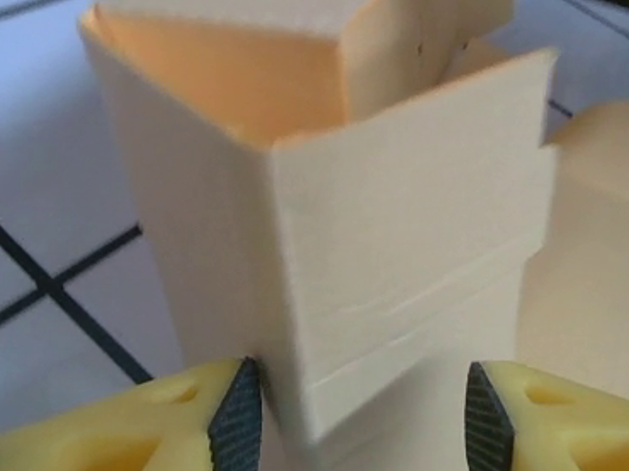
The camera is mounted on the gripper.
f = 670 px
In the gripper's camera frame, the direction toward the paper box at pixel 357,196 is up.
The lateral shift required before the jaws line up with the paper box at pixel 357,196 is 0.001 m left.
